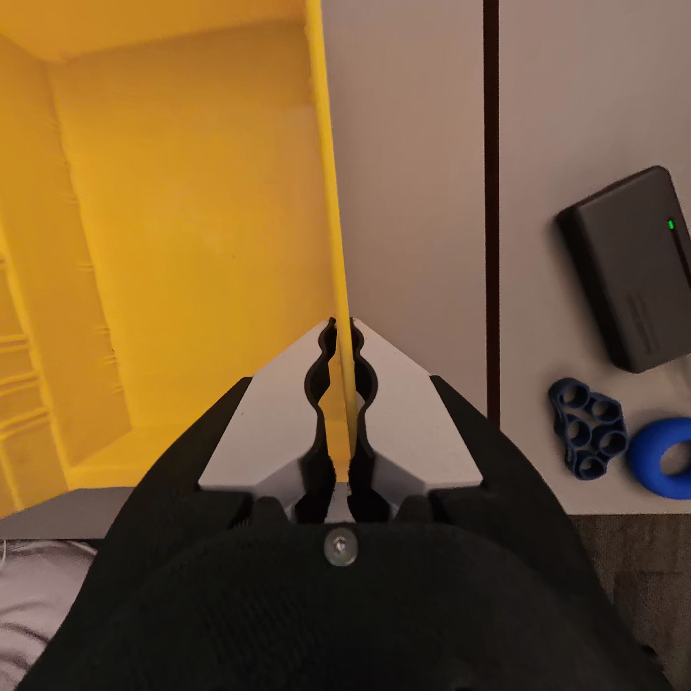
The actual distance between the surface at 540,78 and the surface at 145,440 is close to 37.8 cm.
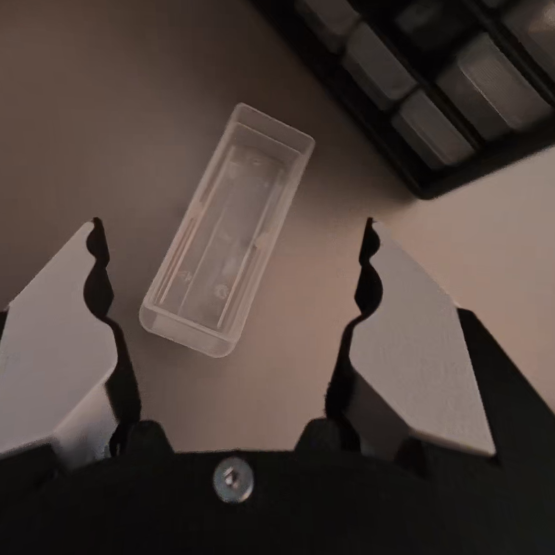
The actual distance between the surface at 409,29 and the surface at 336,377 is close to 22.8 cm.
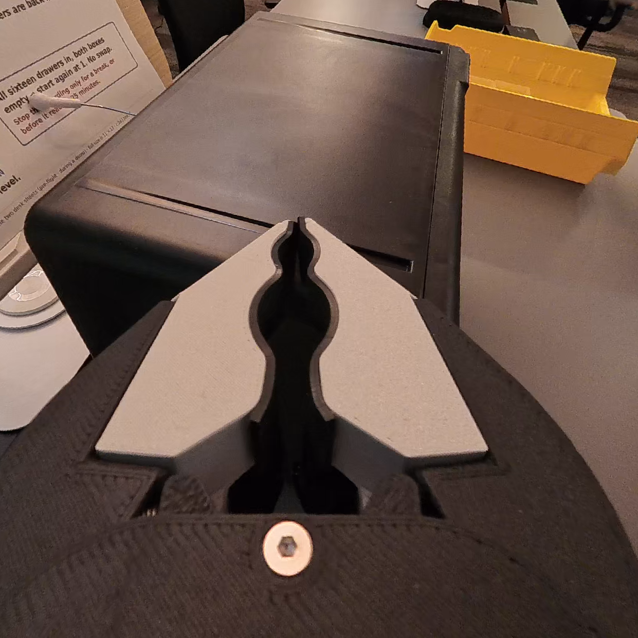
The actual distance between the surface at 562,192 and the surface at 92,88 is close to 56.7 cm.
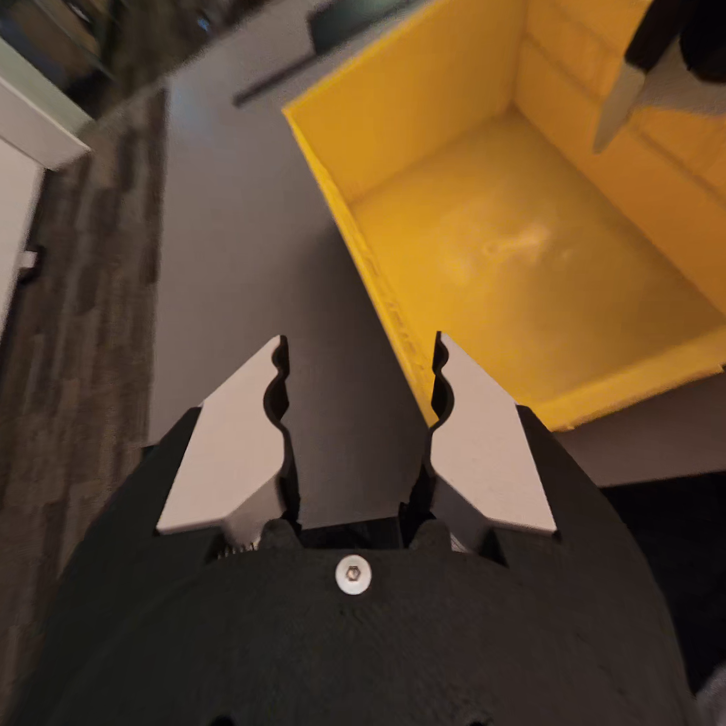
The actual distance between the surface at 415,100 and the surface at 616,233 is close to 19.5 cm.
